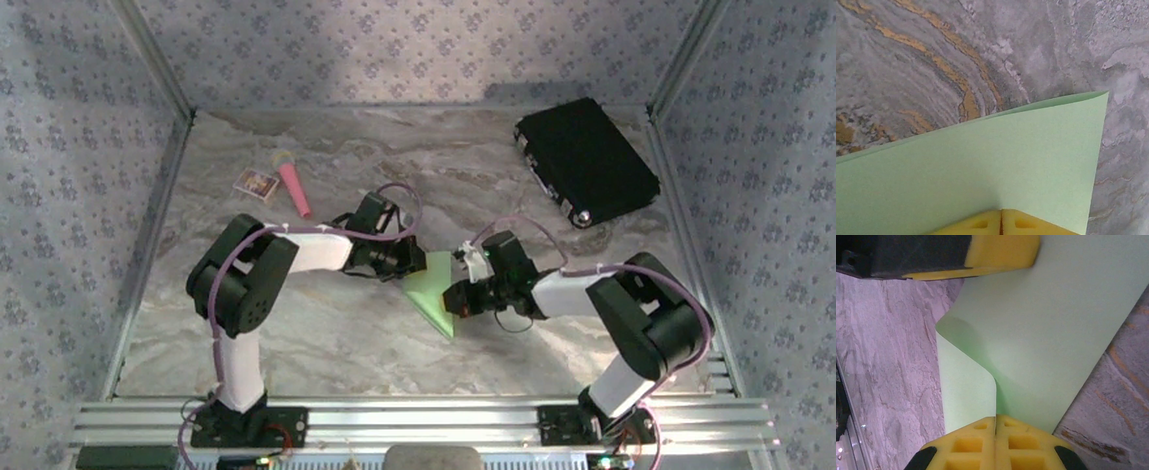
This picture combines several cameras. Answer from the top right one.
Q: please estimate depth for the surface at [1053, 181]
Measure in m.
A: 0.109m.
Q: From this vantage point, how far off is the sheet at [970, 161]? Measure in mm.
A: 79mm.
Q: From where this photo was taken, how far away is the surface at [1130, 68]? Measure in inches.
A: 5.3in.
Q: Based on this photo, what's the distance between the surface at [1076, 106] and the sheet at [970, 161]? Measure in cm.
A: 4.9cm.
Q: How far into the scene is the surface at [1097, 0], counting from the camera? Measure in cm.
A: 10.3cm.
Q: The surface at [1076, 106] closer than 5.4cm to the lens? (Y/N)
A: N.
